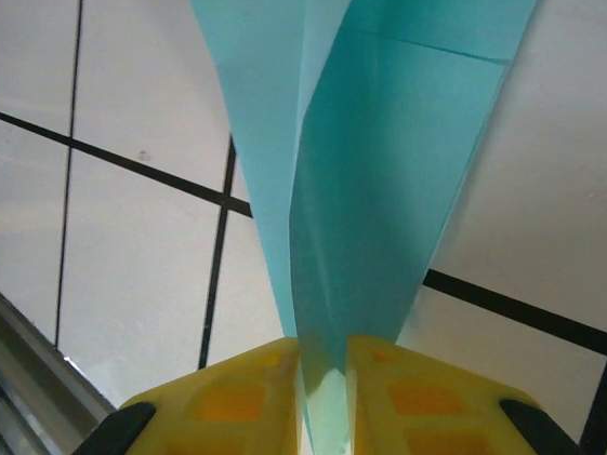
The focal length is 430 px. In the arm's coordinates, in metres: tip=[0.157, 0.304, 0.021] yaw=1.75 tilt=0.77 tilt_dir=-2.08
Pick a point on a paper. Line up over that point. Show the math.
Paper: pixel (364, 51)
Where the gripper would land: (344, 348)
Offset right in the image ≈ 0.008 m
Offset up in the image ≈ 0.067 m
Image right, in the arm's axes = (cos(yaw), sin(yaw)) = (cos(1.75), sin(1.75)) = (-0.178, 0.984)
Image up, in the arm's axes = (-sin(yaw), cos(yaw)) = (-0.984, -0.178)
Move = offset right × image right + offset up × image up = 0.008 × (-0.178, 0.984) + 0.067 × (-0.984, -0.178) = (-0.067, -0.004) m
Goal = tip + move = (0.157, 0.304) + (-0.067, -0.004) = (0.090, 0.300) m
Length of the move = √((-0.067)² + (-0.004)²) = 0.067 m
Lined up to begin with (within 0.02 m)? 0.067 ≥ 0.02, so no
